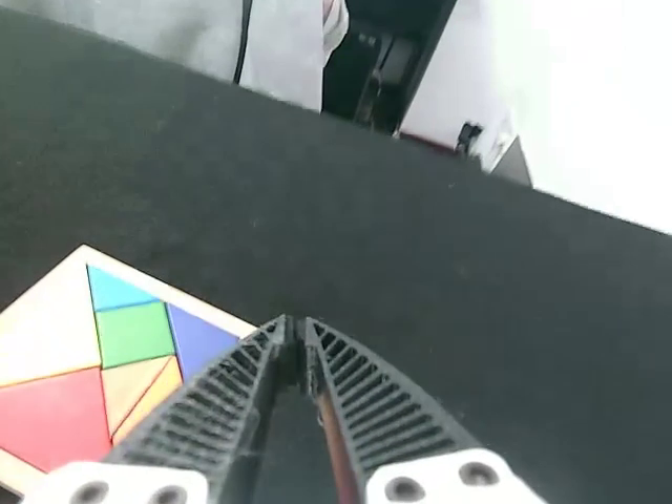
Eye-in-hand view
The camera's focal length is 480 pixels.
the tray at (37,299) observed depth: 10.3 inches
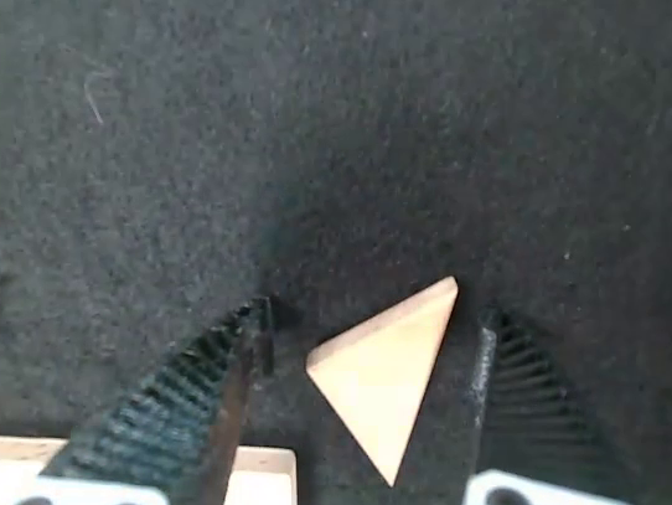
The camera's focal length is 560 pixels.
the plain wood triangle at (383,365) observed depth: 4.8 inches
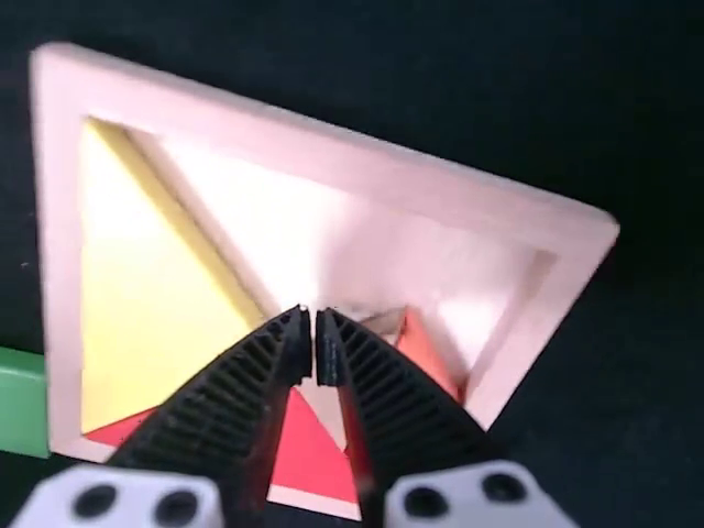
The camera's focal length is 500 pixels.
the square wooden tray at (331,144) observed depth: 4.2 inches
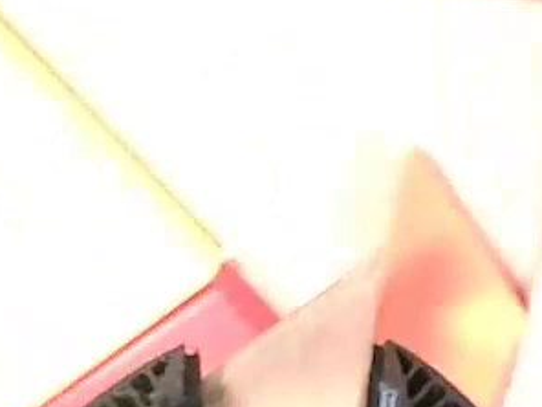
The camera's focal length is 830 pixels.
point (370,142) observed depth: 5.4 inches
